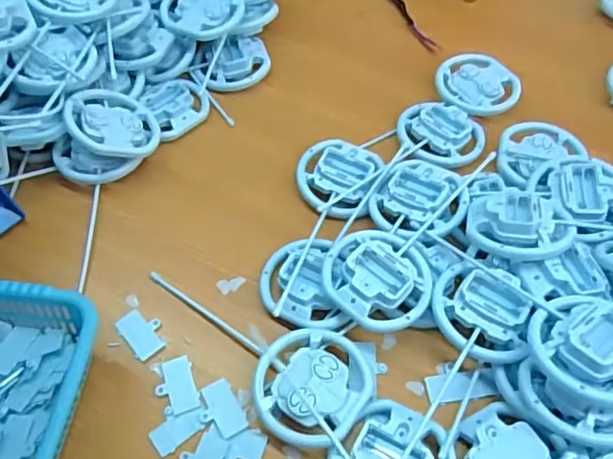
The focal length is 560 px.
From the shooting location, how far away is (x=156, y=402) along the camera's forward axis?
51.1cm

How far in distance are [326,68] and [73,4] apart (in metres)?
0.33

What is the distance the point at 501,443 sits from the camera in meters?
0.46

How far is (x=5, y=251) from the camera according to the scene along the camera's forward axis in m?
0.61

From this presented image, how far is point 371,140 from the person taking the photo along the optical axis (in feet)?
2.27

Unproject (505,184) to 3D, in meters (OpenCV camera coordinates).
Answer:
(0.223, -0.050, 0.627)

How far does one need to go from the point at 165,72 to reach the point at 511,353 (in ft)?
1.81

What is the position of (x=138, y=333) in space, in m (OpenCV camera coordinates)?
(-0.165, 0.102, 0.549)

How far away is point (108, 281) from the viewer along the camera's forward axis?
582mm

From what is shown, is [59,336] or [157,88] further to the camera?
[157,88]

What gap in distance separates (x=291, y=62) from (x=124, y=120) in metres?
0.25

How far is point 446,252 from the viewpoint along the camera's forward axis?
0.57 metres

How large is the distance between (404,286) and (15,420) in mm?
357

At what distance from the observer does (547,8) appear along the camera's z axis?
0.85 m

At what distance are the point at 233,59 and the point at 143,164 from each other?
0.639ft

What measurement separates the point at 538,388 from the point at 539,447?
0.05 meters

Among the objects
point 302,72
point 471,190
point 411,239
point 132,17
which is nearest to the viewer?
point 411,239

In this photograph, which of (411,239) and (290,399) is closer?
(290,399)

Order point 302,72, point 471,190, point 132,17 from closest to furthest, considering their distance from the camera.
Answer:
point 471,190, point 132,17, point 302,72

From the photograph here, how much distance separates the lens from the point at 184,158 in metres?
0.69

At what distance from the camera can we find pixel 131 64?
28.54 inches

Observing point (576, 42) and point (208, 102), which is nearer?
point (208, 102)

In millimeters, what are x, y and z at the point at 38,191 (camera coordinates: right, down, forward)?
(-315, -45, 657)
